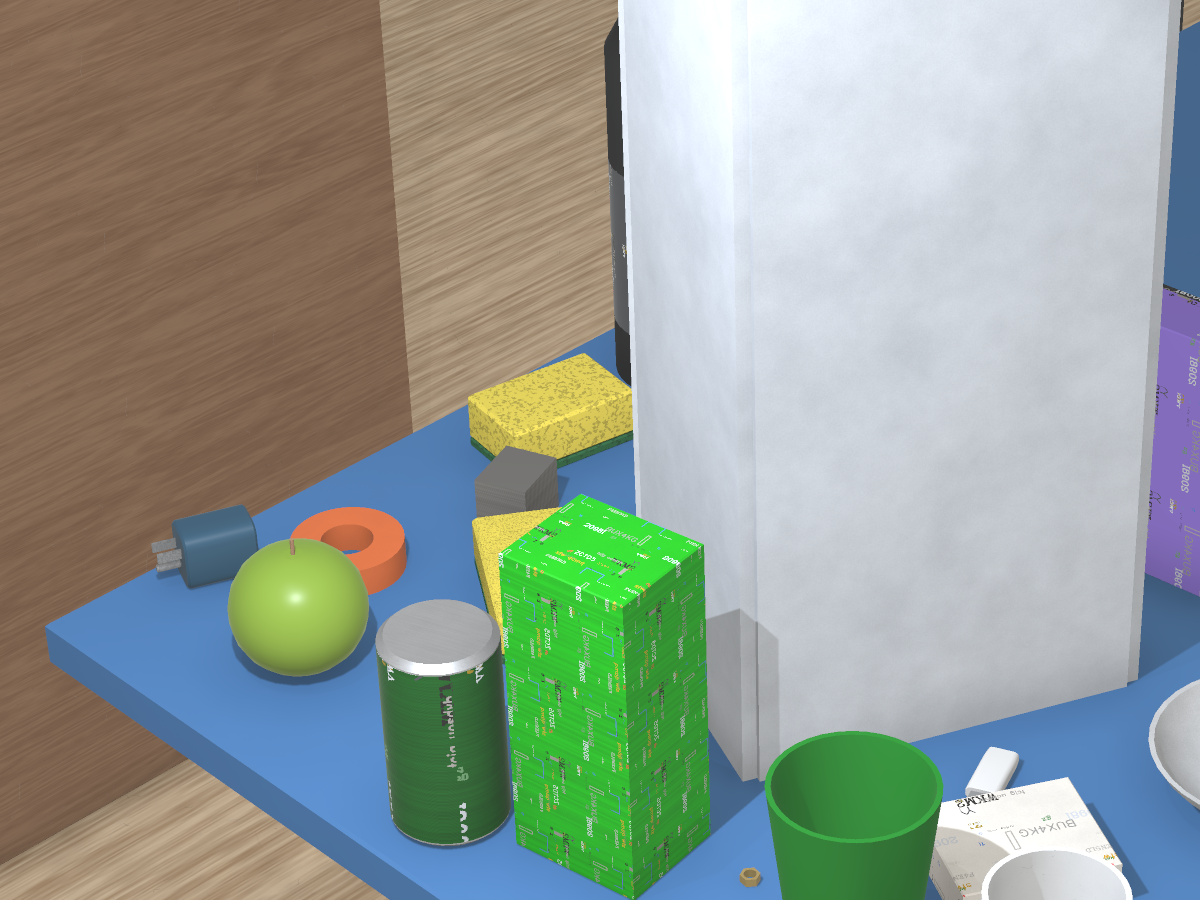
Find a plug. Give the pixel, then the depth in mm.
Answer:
(209,546), 2017 mm

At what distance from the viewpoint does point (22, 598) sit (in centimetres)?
312.5

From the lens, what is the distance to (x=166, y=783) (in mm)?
3340

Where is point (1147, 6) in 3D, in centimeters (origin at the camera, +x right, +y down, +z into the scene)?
(27.2, -22.1, 168.5)

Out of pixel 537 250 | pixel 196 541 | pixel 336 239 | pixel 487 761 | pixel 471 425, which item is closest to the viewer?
pixel 487 761

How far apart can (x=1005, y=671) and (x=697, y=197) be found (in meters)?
0.349

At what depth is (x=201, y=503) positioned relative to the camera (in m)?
3.242

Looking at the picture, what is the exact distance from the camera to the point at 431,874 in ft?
5.921

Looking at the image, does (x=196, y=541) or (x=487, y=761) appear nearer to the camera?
(x=487, y=761)

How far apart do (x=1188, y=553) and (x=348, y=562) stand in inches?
19.29

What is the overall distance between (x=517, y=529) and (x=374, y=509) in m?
0.101

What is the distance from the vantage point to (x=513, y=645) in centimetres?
174.5

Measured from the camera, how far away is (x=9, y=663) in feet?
10.319

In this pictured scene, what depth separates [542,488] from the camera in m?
2.067

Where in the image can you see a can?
[444,721]

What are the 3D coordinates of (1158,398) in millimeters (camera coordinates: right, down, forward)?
(321, -30, 1944)

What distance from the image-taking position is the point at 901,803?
1.712 metres

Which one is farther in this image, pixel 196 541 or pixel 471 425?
pixel 471 425

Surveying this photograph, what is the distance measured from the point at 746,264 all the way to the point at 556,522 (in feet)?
0.557
